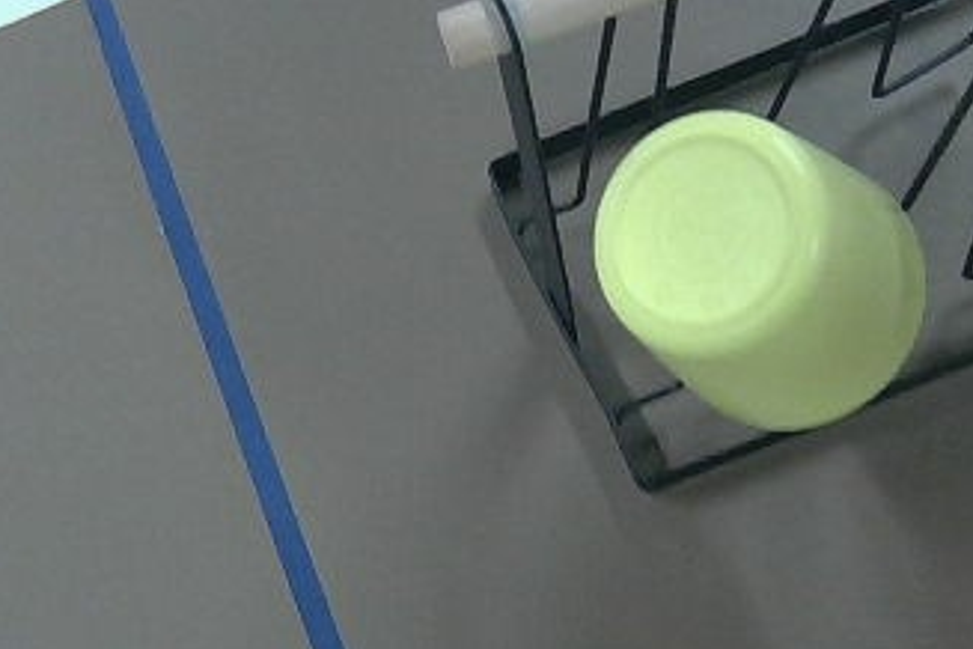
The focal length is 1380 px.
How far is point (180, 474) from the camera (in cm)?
49.0
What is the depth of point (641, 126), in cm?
51.3
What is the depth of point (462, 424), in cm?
48.5
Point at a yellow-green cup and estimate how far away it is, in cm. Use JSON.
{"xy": [757, 260], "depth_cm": 31.7}
